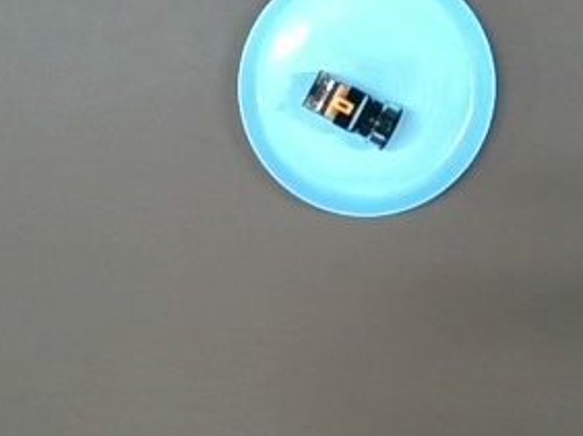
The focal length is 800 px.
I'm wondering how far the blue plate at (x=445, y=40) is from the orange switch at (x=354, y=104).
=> About 86 millimeters.
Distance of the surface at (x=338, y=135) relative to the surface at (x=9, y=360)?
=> They're about 320 millimeters apart.
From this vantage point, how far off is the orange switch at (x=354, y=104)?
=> The camera is 559 millimeters from the orange switch at (x=354, y=104).
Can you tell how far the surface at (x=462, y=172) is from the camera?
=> About 579 millimeters from the camera.
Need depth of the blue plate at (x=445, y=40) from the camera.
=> About 576 millimeters.
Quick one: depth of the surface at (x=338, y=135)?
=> 597 millimeters from the camera.
